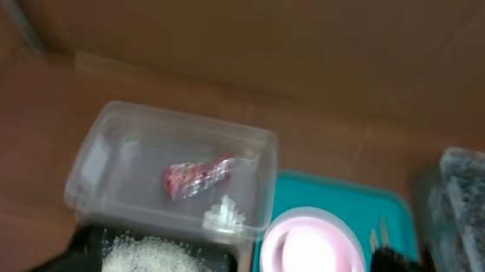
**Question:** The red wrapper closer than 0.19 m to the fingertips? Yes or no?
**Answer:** No.

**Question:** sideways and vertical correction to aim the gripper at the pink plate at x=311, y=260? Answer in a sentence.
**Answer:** Centering the claw on the pink plate means moving it 0.132 m to the right and 0.308 m down.

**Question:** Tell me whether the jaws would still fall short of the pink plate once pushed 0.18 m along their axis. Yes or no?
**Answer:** Yes.

